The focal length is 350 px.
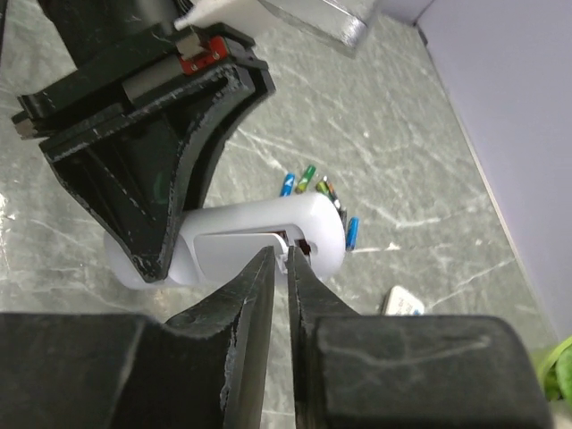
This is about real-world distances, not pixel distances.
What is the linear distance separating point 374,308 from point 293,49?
389 millimetres

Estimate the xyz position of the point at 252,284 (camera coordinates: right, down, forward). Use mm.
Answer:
(-12, 21, 103)

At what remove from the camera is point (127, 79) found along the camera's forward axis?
0.460 feet

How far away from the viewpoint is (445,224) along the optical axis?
539 mm

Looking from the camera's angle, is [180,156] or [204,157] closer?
[180,156]

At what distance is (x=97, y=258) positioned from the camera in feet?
0.937

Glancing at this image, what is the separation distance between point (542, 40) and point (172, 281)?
726 millimetres

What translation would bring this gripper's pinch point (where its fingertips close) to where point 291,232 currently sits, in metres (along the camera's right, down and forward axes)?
(0.005, -0.009, 0.020)

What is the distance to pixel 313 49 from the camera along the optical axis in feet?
1.814

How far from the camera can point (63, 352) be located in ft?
0.104

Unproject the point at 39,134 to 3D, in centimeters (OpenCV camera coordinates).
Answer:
(-10.7, -3.3, 14.7)

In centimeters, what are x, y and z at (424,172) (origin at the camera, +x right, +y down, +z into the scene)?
(21.5, -6.6, 56.9)

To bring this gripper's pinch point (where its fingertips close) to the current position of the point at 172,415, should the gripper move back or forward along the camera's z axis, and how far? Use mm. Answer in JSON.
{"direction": "back", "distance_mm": 100}

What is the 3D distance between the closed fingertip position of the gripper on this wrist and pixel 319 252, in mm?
28

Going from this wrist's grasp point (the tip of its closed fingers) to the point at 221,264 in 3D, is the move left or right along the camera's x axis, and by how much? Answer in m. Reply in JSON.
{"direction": "left", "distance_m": 0.032}

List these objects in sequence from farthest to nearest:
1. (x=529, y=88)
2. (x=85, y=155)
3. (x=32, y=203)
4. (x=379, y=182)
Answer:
(x=529, y=88) > (x=379, y=182) > (x=32, y=203) > (x=85, y=155)

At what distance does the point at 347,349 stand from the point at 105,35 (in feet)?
0.524

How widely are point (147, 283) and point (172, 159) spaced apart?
85 mm

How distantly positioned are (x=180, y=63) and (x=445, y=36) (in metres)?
0.802

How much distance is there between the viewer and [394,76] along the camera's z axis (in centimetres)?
64.9

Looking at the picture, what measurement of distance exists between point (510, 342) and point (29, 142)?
0.366 meters

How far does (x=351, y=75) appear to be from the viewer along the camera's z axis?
0.577 meters

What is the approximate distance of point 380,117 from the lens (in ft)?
1.870

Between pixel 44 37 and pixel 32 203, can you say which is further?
pixel 44 37

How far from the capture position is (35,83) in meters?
0.318

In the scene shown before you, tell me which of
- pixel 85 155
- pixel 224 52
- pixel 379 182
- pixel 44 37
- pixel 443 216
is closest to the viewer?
pixel 224 52

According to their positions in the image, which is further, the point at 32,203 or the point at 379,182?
the point at 379,182
